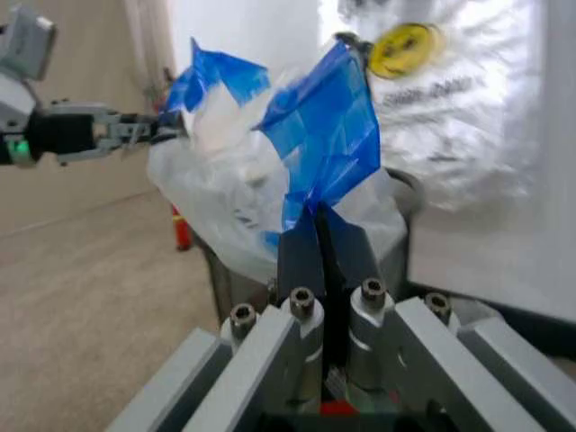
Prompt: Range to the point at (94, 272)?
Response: 100.8cm.

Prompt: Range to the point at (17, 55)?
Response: 24.6cm.

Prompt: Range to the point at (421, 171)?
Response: 43.4cm.

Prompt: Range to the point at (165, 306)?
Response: 76.0cm.

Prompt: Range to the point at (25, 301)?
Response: 88.1cm.

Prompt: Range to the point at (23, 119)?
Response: 24.8cm.

